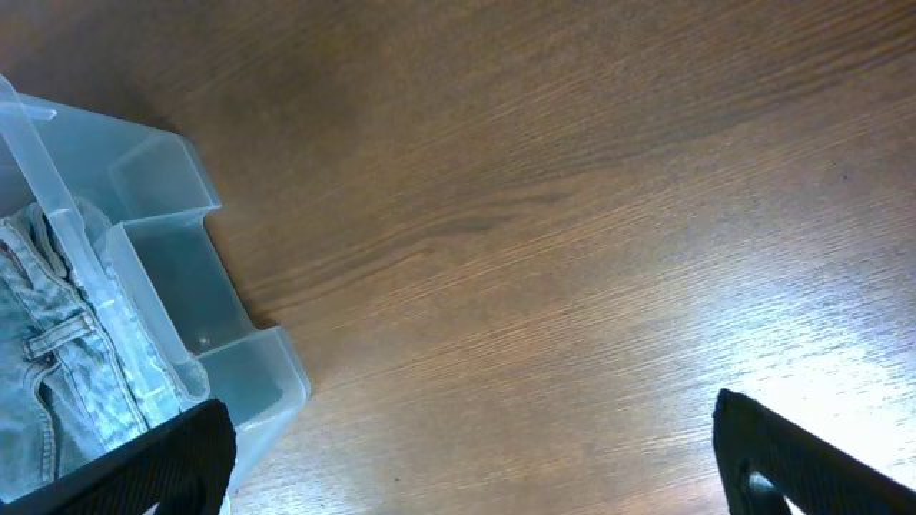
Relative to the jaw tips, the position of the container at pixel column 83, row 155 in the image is higher.
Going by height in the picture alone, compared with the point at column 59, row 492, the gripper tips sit higher.
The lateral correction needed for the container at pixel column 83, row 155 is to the left.
